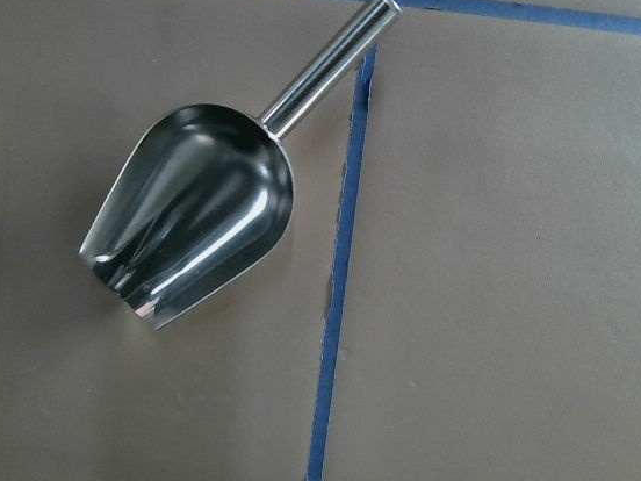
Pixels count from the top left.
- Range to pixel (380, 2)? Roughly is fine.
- Approximately 28 cm
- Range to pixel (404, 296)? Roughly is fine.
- Approximately 35 cm
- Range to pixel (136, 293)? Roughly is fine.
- Approximately 33 cm
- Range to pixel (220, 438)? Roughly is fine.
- Approximately 36 cm
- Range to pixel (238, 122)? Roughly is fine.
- Approximately 30 cm
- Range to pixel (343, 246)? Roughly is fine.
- Approximately 35 cm
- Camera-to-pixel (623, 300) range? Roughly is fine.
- Approximately 35 cm
